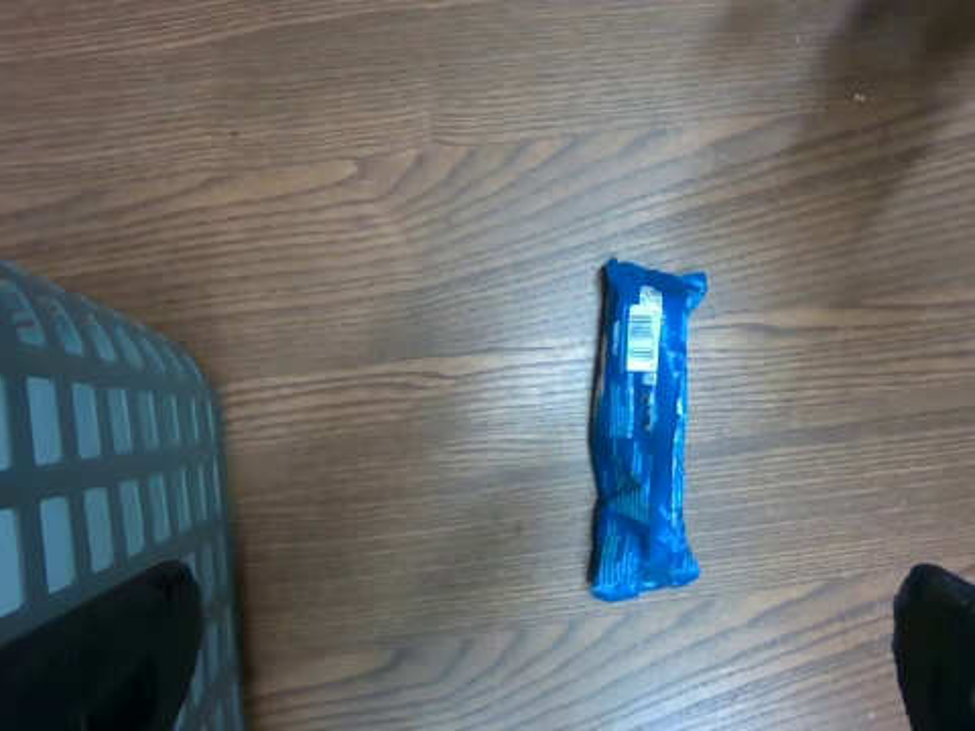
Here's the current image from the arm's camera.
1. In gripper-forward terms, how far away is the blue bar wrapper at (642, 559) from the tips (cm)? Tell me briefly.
Approx. 21.2 centimeters.
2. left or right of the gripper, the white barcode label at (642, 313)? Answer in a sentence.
Pretty sure it's right.
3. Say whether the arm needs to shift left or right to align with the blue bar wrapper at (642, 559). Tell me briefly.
Hmm, right.
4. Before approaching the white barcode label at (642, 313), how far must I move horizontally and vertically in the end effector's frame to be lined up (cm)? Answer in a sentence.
The gripper should go 5.8 centimeters to the right and 6.3 centimeters down.
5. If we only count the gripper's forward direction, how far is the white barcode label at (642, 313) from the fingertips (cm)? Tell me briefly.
About 27.5 centimeters, forward only.
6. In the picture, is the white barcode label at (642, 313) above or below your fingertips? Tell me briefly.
In the picture, the white barcode label at (642, 313) is above the fingertips.
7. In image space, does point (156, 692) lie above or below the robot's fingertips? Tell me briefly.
In the photo, point (156, 692) is below the robot's fingertips.
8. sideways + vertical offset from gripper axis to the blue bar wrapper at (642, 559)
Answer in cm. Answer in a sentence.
To line the gripper up with the blue bar wrapper at (642, 559) in its own frame, it should move 5.8 centimeters to the right and 18.5 centimeters down.
